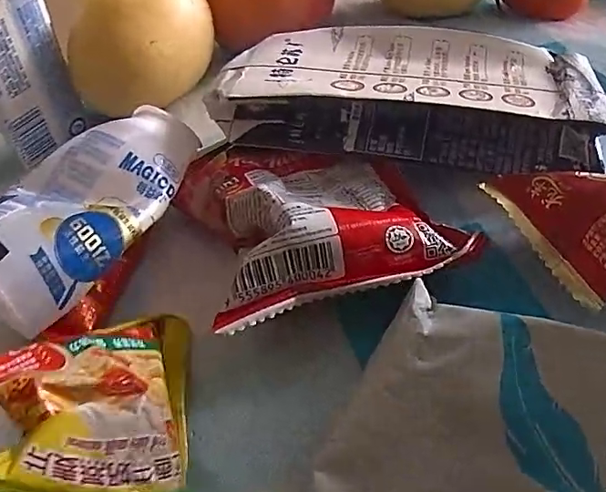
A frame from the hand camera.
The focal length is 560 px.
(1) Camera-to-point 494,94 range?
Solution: 18.1 cm or so.
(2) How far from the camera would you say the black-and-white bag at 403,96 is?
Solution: The depth is 17.8 cm.
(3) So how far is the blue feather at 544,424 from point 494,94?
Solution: Approximately 12.3 cm.
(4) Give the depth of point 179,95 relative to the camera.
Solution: It's 28.8 cm away.
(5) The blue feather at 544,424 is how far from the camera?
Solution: Around 9.6 cm.
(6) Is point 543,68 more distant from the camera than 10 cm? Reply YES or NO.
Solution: YES.
